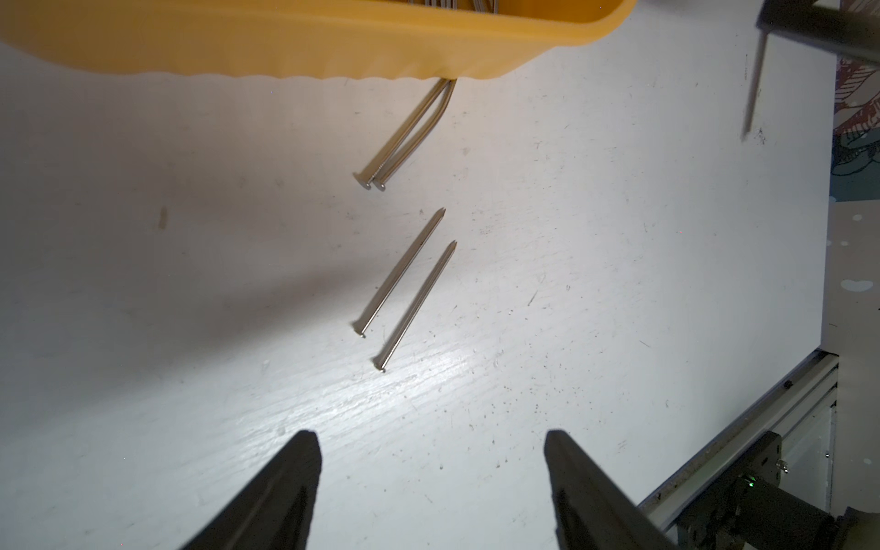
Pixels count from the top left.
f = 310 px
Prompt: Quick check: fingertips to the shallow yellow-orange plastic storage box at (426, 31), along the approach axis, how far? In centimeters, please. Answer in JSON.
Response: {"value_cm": 4.6}

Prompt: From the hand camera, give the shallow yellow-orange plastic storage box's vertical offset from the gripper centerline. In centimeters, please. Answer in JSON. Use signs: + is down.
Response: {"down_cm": -10.5}

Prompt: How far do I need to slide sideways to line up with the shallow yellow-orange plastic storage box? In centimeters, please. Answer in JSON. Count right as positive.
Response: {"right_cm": -0.3}

